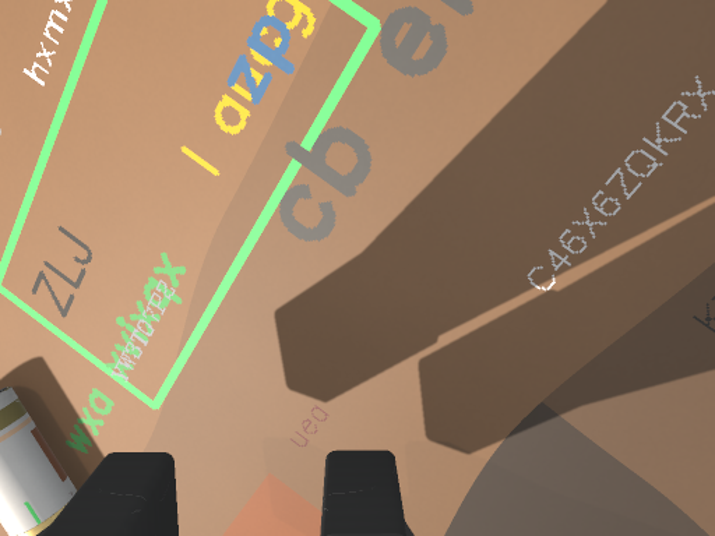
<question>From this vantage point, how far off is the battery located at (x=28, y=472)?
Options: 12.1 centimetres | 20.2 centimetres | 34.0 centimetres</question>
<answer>12.1 centimetres</answer>
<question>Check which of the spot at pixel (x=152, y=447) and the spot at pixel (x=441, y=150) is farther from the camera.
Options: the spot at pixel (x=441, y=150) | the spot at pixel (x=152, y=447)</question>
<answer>the spot at pixel (x=152, y=447)</answer>
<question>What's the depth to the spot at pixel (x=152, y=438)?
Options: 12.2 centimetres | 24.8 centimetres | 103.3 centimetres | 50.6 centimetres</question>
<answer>12.2 centimetres</answer>
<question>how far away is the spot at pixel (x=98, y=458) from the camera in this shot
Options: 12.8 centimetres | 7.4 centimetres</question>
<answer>12.8 centimetres</answer>
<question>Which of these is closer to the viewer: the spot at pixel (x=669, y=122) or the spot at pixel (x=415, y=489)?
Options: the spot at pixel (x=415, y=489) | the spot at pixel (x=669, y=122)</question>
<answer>the spot at pixel (x=669, y=122)</answer>
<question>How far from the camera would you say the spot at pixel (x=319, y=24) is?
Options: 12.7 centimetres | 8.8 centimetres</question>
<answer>8.8 centimetres</answer>
